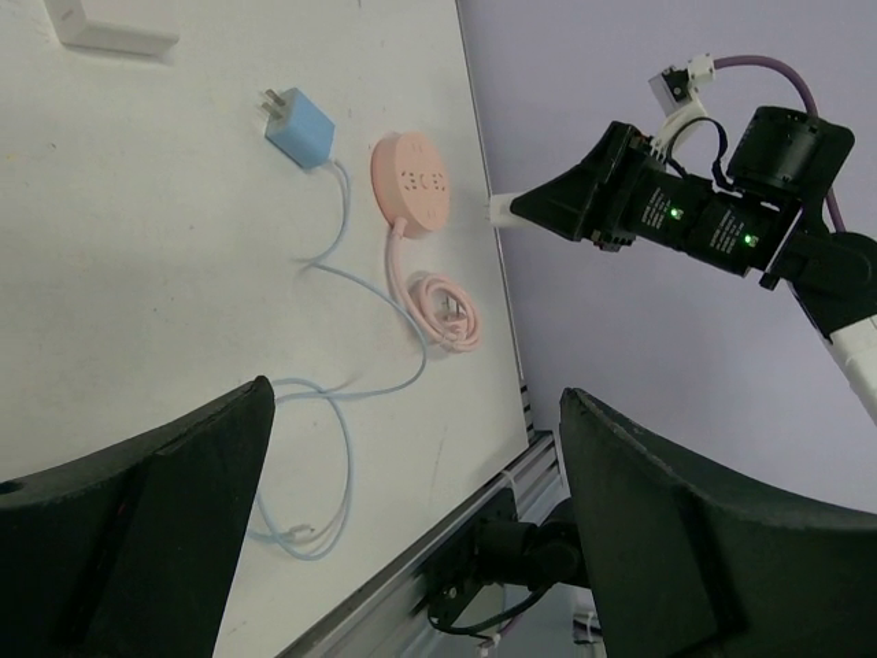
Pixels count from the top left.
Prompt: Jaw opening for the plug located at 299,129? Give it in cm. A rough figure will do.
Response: 6

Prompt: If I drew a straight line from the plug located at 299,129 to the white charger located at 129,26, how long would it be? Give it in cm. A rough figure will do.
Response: 13

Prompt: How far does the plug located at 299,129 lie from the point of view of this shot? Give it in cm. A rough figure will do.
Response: 39

